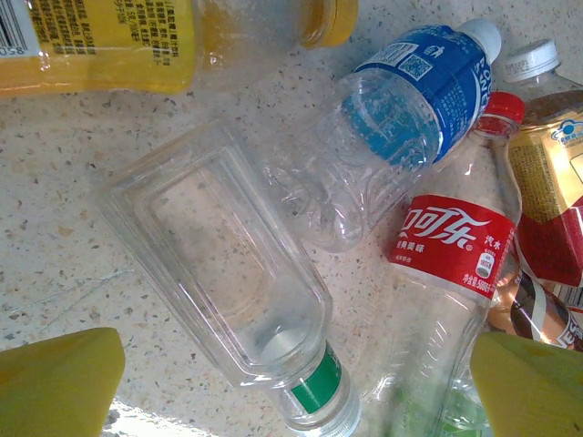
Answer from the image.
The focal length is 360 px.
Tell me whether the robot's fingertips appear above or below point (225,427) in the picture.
The robot's fingertips appear above point (225,427) in the picture.
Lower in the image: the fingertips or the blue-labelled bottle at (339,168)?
In the image, the fingertips appear lower than the blue-labelled bottle at (339,168).
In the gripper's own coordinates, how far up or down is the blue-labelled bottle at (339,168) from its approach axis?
It's 1.0 in up in the gripper's frame.
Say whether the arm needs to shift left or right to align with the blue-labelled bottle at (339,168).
Right, judging by the image.
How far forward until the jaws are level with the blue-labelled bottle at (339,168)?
Close to 2.8 in.
